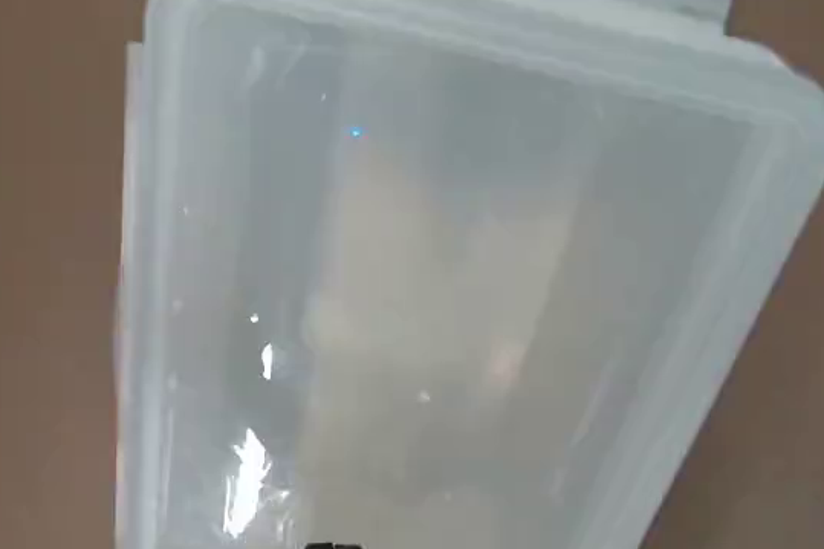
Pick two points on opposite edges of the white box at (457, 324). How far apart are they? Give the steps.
Physical size ≈ 29.1 cm
Endpoints: (118, 312), (745, 336)
Size in the image = sqrt((745 - 118)^2 + (336 - 312)^2) = 627 px
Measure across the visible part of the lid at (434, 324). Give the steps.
Physical size ≈ 29.1 cm
Endpoints: (118, 312), (745, 336)
Size in the image = sqrt((745 - 118)^2 + (336 - 312)^2) = 627 px
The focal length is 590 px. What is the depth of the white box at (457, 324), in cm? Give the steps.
Distance = focal length * physical size / size in the image = 590 * 29.1 / 627 = 27.4 cm
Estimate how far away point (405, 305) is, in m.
0.25
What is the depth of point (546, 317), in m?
0.26
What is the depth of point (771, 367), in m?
0.28
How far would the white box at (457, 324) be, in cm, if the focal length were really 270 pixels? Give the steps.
Distance = focal length * physical size / size in the image = 270 * 29.1 / 627 = 12.5 cm
